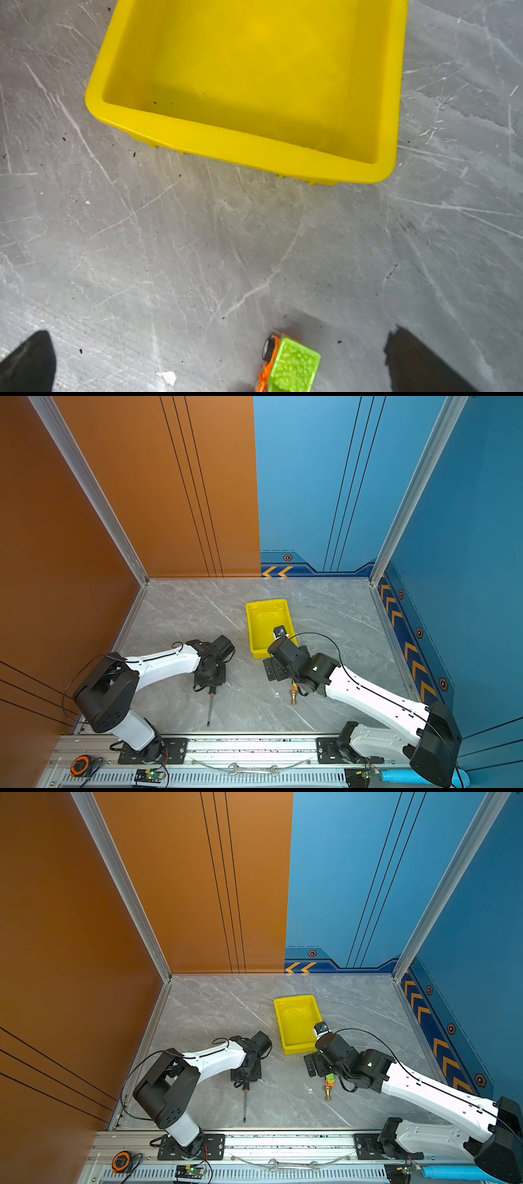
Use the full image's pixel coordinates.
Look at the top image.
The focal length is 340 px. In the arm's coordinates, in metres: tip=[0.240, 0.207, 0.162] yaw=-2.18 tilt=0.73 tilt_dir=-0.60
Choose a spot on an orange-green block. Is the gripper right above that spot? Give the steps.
Orange-green block: at (286, 378)
Going straight down, the gripper lands at: (226, 296)
Error right in the picture ≈ 0.036 m
Error up in the picture ≈ -0.042 m
Picture right, in the arm's axes = (cos(yaw), sin(yaw)) = (cos(-2.18), sin(-2.18)) = (-0.572, -0.820)
Picture up, in the arm's axes = (-sin(yaw), cos(yaw)) = (0.820, -0.572)
Move = error right × picture right + error up × picture up = 0.036 × (-0.572, -0.820) + (-0.042) × (0.820, -0.572) = (-0.055, -0.005) m
Goal = tip + move = (0.240, 0.207) + (-0.055, -0.005) = (0.185, 0.202) m
Distance to move = √((-0.055)² + (-0.005)²) = 0.055 m
Lined up (within 0.02 m)? 0.055 ≥ 0.02, so no
